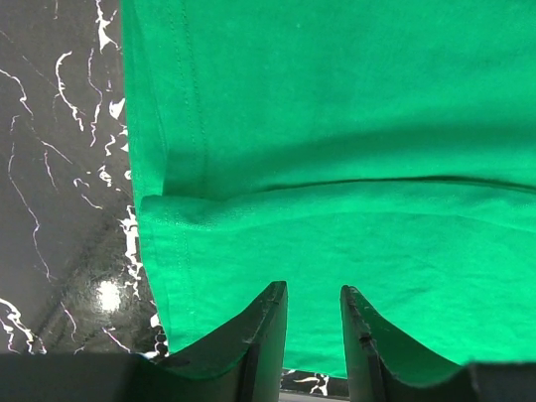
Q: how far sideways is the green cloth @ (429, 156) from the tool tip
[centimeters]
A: Right 5.9 cm
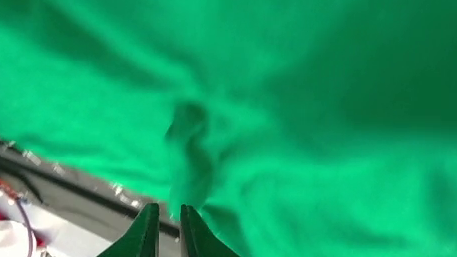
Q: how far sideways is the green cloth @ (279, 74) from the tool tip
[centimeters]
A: Right 4.2 cm
